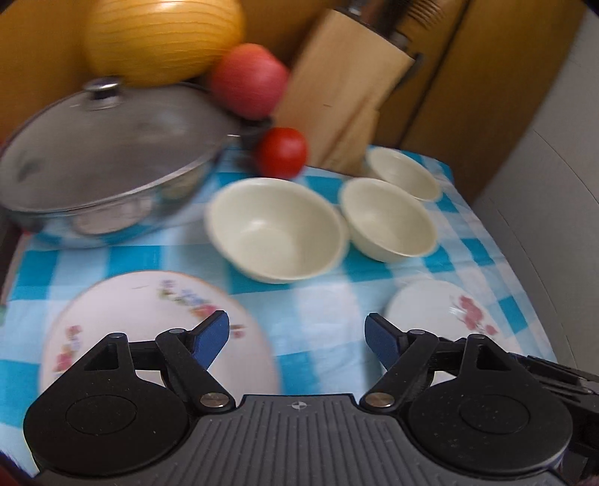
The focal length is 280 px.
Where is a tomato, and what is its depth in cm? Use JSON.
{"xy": [283, 151], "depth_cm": 29.3}
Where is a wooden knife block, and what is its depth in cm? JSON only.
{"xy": [348, 93], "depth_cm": 29.0}
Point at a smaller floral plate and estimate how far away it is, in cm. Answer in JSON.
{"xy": [437, 310], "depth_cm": 25.2}
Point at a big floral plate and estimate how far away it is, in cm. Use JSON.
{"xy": [150, 329], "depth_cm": 17.7}
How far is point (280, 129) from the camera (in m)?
0.298
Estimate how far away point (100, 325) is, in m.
0.161
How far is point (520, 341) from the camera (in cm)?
27.0
